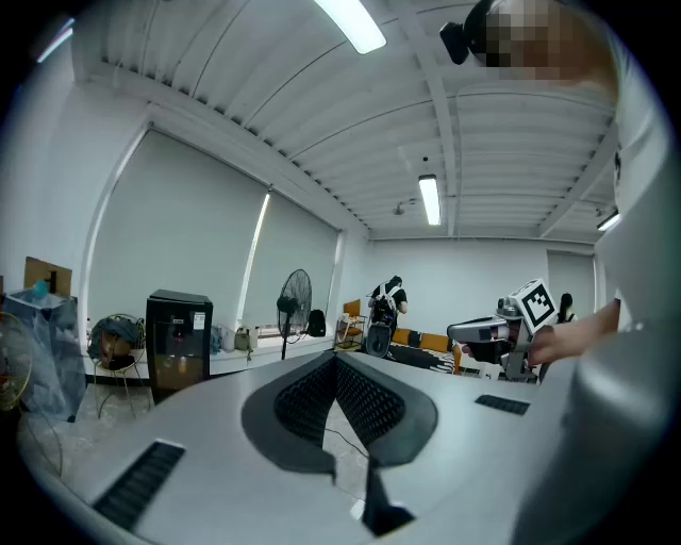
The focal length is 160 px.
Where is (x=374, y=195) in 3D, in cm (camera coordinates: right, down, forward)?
(58.9, -134.6, 250.1)

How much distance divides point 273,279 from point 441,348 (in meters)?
3.13

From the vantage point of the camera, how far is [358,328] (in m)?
3.21

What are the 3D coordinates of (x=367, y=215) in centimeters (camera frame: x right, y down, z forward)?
(60.8, -126.8, 325.1)

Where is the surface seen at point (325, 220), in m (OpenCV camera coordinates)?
(-0.264, -1.045, 2.976)

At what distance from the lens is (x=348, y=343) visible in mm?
3257

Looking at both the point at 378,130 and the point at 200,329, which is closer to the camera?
the point at 200,329

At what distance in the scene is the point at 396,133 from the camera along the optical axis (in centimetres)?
128.8

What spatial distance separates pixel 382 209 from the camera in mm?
2885

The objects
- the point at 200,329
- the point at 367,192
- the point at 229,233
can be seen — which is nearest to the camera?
the point at 200,329

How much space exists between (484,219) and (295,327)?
12.009 ft

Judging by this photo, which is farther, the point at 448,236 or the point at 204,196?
the point at 448,236

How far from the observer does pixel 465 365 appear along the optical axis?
2.40 m

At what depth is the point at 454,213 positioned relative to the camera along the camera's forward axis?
213.6 centimetres

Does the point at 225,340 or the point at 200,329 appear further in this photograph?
the point at 225,340

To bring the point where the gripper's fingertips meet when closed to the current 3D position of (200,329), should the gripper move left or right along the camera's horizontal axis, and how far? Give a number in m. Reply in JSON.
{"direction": "left", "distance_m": 0.826}

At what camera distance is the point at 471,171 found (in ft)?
4.74

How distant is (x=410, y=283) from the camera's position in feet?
11.06

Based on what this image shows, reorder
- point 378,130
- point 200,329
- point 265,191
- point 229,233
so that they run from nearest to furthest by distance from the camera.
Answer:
point 200,329 < point 378,130 < point 229,233 < point 265,191

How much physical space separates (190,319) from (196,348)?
0.19 meters

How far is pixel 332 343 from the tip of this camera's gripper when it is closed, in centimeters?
322.1

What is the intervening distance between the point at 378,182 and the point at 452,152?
1148 millimetres

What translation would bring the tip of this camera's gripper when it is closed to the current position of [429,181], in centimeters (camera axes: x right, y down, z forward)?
(93.9, -103.9, 130.5)

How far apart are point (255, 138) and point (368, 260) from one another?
10.947 feet

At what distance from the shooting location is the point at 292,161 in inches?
74.99

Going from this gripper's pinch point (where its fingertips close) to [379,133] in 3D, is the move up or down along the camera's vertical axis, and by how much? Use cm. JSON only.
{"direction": "up", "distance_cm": 154.1}

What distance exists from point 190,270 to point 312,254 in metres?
1.84
